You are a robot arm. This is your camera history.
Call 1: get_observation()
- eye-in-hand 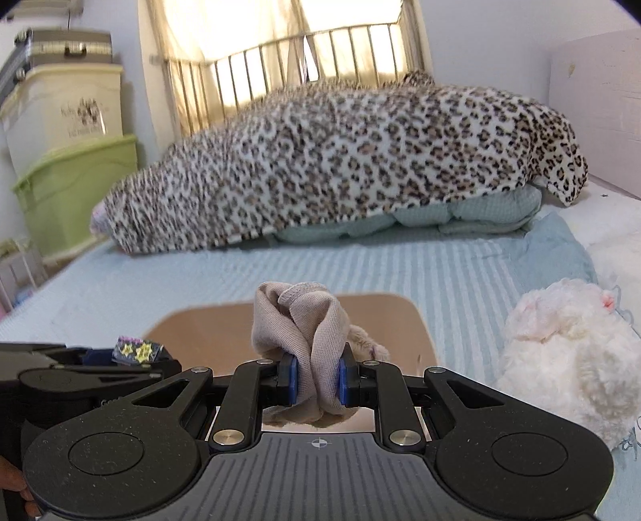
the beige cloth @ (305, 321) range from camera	12.3 centimetres
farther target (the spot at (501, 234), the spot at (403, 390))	The spot at (501, 234)
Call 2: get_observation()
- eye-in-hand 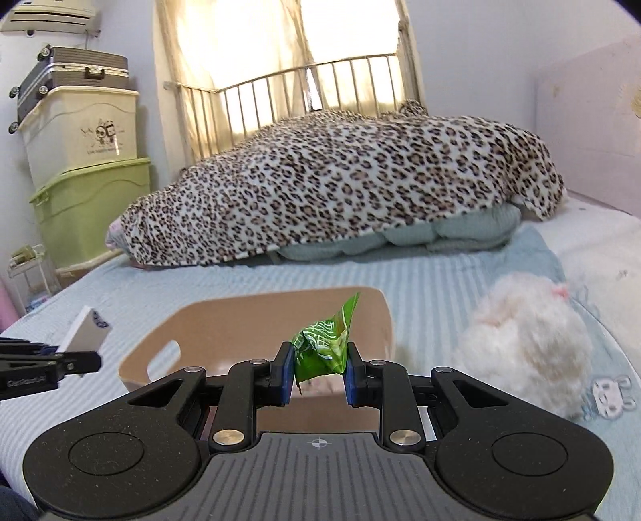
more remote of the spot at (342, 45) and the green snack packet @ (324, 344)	The spot at (342, 45)
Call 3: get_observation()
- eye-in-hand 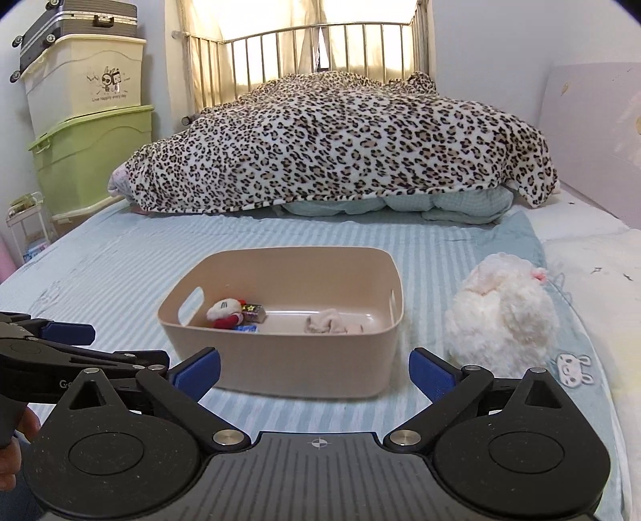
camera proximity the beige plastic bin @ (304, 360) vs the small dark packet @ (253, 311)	The beige plastic bin
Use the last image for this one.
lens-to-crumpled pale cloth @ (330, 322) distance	36.9 centimetres
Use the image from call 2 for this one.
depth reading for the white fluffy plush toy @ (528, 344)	22.8 centimetres
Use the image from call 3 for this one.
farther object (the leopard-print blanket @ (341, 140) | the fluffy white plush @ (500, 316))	The leopard-print blanket
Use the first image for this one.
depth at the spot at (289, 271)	63.3 centimetres
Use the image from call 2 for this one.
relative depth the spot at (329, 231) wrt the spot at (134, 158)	-60.1 centimetres
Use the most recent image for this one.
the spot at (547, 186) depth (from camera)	63.5 centimetres
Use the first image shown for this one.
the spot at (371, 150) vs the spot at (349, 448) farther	The spot at (371, 150)
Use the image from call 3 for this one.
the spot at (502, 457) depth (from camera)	4.5 centimetres
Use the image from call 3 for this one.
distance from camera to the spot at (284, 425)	32.0 centimetres
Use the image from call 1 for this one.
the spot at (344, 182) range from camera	62.8 centimetres
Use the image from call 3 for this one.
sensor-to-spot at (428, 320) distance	45.8 centimetres
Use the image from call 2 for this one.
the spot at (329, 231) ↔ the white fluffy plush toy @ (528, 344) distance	59.4 centimetres
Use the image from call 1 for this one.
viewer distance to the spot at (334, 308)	12.1 centimetres
